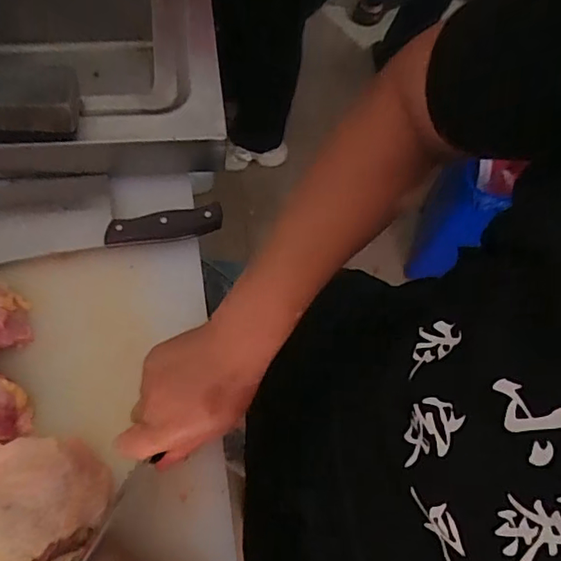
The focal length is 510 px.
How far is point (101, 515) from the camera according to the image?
40.2cm

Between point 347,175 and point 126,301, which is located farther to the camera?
point 126,301

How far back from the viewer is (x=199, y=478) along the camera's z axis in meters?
0.440

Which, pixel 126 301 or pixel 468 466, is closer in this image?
pixel 468 466

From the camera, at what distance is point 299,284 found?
0.423 m

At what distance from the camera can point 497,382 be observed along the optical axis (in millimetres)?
269

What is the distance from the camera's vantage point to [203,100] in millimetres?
567

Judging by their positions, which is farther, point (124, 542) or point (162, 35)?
point (162, 35)

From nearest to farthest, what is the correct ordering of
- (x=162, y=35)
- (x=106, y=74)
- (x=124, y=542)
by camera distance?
(x=124, y=542)
(x=162, y=35)
(x=106, y=74)

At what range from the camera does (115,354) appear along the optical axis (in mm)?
518

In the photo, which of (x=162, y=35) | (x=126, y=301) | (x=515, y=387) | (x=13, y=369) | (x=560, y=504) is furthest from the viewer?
(x=162, y=35)

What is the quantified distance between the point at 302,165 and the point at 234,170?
0.218m

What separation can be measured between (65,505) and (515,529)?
0.317 m

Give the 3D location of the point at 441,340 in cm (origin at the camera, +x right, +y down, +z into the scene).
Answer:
(9.8, 3.8, 32.9)

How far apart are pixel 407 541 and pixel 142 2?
1007 millimetres

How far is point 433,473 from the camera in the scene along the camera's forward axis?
0.282 metres

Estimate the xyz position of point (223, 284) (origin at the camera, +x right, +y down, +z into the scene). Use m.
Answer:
(-0.075, 0.006, 0.651)

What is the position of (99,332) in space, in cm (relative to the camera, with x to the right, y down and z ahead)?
(-19.2, 5.6, 51.6)

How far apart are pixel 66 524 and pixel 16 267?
262 millimetres

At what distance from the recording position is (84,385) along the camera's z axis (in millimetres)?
502

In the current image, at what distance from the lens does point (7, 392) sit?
424mm

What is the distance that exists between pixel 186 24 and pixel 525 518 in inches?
24.41

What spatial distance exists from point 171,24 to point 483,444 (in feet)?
1.926
